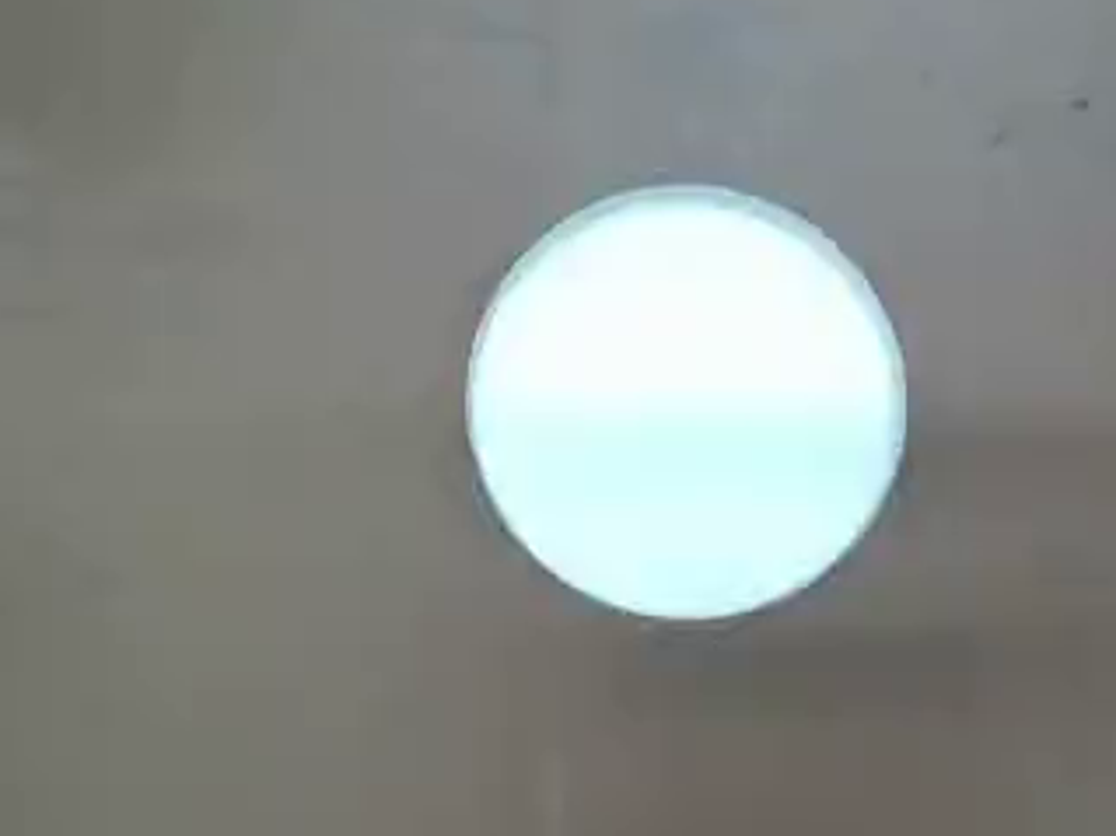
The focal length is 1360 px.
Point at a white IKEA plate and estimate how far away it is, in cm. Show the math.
Position in the image: (687, 400)
Edge pixels: (467, 404), (904, 404)
Apparent size = 904 - 467 = 437 px
Actual size ≈ 17.6 cm
Distance = focal length × actual size / apparent size = 1360 × 17.6 / 437 = 54.8 cm
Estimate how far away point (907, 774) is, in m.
0.61
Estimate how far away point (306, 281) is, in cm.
56.2
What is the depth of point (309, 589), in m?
0.59
